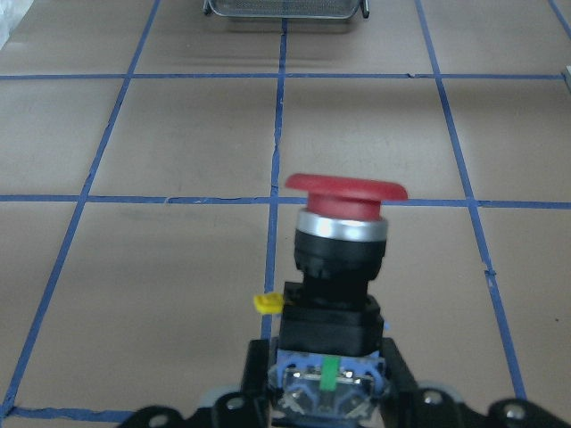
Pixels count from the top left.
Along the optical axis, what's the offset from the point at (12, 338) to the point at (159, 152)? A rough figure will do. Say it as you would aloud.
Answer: Five inches
